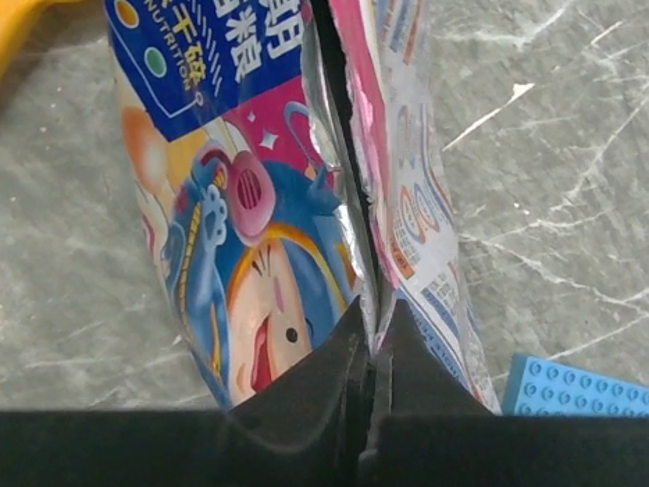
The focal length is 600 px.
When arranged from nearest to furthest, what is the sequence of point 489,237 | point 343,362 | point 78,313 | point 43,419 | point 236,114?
point 43,419 → point 343,362 → point 236,114 → point 78,313 → point 489,237

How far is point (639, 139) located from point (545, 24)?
5.11 inches

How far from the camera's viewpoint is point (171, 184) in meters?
0.261

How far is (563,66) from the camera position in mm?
469

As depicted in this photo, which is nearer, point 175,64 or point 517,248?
point 175,64

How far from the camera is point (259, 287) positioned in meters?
0.204

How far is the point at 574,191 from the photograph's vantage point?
18.50 inches

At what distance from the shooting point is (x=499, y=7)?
0.457m

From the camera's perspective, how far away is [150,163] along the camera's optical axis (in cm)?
27.2

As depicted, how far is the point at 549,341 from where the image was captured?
18.23 inches

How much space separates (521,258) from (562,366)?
0.088m

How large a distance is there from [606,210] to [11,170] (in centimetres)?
42.9

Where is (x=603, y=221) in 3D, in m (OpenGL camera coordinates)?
(0.233, 0.018, -0.477)

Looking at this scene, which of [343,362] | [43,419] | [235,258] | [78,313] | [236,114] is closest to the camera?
[43,419]

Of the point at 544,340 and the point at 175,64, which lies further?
the point at 544,340

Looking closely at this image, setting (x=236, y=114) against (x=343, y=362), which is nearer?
(x=343, y=362)

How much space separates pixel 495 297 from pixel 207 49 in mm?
321

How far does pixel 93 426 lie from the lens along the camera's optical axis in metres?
0.035

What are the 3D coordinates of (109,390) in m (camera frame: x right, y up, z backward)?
(-0.130, -0.089, -0.389)

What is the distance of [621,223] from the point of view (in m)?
0.481

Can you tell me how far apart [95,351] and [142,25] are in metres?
0.226

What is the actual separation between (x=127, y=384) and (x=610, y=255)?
37.7 centimetres

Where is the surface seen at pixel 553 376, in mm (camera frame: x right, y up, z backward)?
(174, -101, -442)
